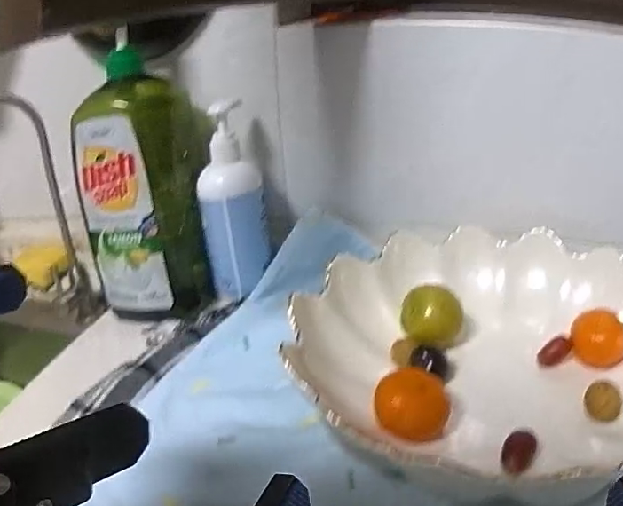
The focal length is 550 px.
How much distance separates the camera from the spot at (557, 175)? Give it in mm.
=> 419
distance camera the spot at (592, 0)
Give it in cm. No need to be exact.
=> 46
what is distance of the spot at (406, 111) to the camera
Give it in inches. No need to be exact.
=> 18
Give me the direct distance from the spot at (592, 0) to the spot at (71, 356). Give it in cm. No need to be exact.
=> 61
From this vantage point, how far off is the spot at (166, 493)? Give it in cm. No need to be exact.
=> 31
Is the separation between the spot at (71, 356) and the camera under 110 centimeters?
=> Yes.
